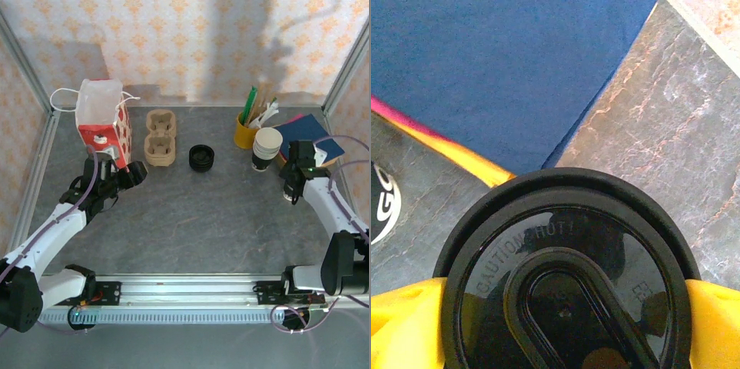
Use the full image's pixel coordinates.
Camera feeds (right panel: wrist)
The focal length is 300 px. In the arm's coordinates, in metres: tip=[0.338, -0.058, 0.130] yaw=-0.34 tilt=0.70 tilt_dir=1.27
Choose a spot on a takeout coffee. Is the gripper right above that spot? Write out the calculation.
Takeout coffee: at (565, 285)
Where the gripper would land: (568, 294)
Gap right in the picture ≈ 0.000 m
Gap up in the picture ≈ 0.004 m
Picture right, in the arm's axes = (cos(yaw), sin(yaw)) = (cos(-0.34), sin(-0.34)) = (0.943, -0.333)
Picture up, in the arm's axes = (-sin(yaw), cos(yaw)) = (0.333, 0.943)
Move = gap right × picture right + gap up × picture up = 0.000 × (0.943, -0.333) + 0.004 × (0.333, 0.943) = (0.001, 0.004) m
Target = tip + move = (0.338, -0.058) + (0.001, 0.004) = (0.339, -0.054) m
Length of the move = √(0.001² + 0.004²) = 0.004 m
Lined up (within 0.02 m)? 0.004 < 0.02, so yes
